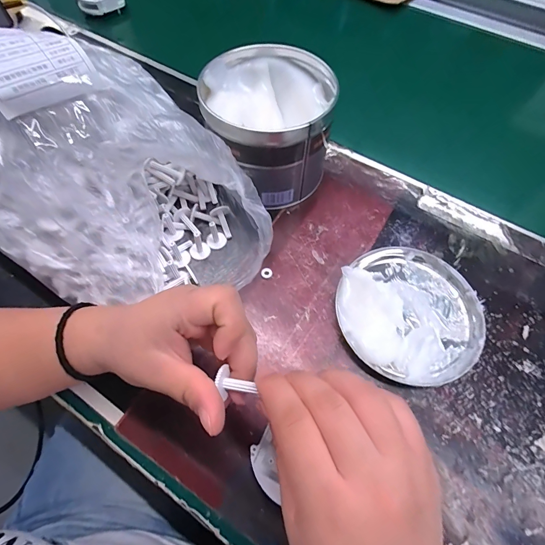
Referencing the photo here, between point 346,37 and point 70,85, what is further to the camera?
point 346,37

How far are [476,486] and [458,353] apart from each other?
9.9 cm

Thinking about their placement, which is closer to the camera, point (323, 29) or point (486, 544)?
point (486, 544)

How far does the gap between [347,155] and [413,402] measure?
283 millimetres

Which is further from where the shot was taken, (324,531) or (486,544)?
(486,544)

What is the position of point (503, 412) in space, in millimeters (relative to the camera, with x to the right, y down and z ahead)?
(188, 114, 265)

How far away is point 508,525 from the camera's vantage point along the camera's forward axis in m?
0.229

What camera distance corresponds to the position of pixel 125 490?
0.378m

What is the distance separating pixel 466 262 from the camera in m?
0.331

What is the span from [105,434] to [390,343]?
9.54 inches

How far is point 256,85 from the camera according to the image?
34.1cm

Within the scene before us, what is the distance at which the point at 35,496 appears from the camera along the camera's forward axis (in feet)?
1.240

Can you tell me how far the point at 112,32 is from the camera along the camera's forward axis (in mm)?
551

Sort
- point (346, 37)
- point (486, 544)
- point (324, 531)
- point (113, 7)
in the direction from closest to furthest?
point (324, 531)
point (486, 544)
point (113, 7)
point (346, 37)

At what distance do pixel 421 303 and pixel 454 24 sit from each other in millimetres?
580

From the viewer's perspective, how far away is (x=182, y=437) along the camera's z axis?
0.251m

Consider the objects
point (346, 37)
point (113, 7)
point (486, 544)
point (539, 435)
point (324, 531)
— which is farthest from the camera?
point (346, 37)

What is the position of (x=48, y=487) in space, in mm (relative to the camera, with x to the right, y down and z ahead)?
(-262, 252, 381)

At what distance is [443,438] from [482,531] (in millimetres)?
59

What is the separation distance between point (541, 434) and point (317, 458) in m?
0.235

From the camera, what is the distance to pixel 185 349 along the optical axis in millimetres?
192

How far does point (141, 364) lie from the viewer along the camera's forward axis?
183mm

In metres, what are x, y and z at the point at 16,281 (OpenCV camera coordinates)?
(-0.247, 0.008, 0.314)
